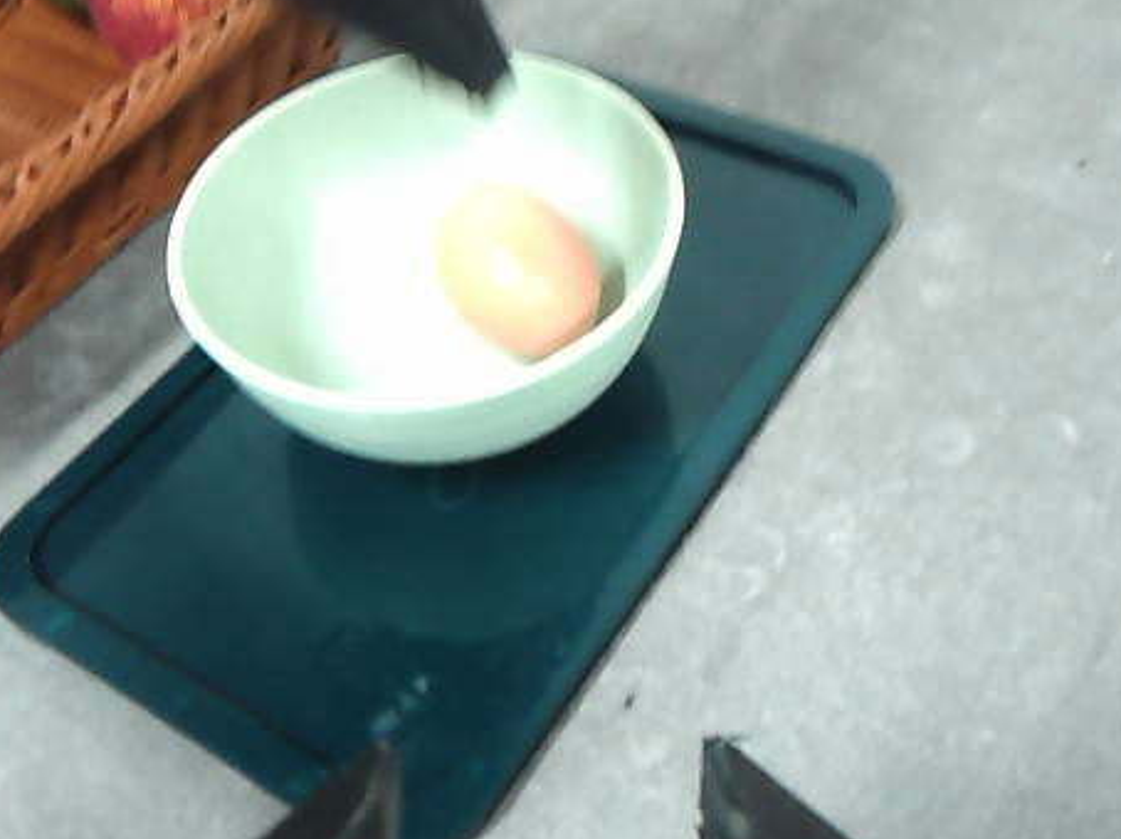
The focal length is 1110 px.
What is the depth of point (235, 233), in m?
0.308
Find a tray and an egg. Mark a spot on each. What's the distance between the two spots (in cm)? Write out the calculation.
Tray: at (302, 600), depth ~ 29.7 cm
Egg: at (519, 272), depth ~ 30.1 cm
Offset in the image plane ~ 10.6 cm
Depth offset = 30.1 - 29.7 = 0.4 cm
Total distance = sqrt(offset in the image plane**2 + depth offset**2) = sqrt(10.6**2 + 0.4**2) = 10.6 cm
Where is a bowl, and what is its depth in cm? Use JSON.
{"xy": [302, 243], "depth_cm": 32.8}
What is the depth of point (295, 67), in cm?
40.5
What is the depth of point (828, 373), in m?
0.329
